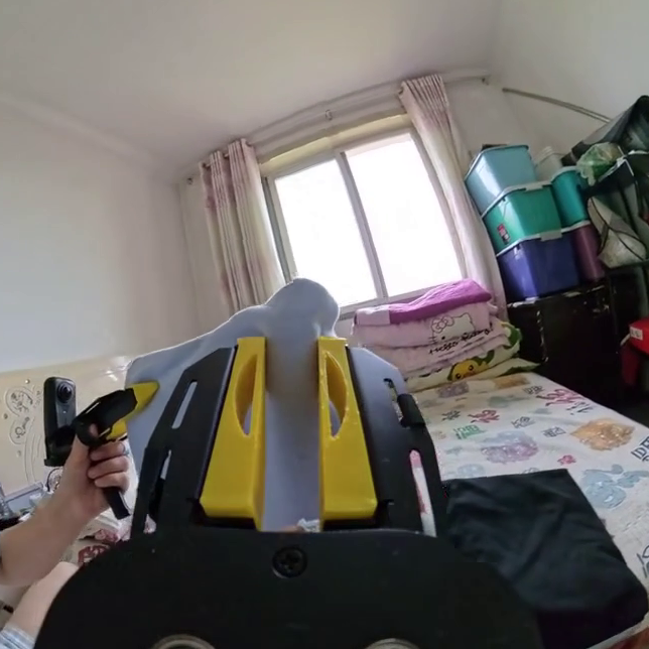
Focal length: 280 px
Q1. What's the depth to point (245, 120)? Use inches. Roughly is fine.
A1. 99 in

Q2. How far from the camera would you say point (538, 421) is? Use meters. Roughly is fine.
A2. 1.01 m

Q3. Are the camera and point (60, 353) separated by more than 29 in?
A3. Yes

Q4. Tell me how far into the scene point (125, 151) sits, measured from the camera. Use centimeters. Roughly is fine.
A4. 223 cm

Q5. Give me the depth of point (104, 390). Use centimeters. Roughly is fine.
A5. 153 cm

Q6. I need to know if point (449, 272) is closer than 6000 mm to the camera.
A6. Yes

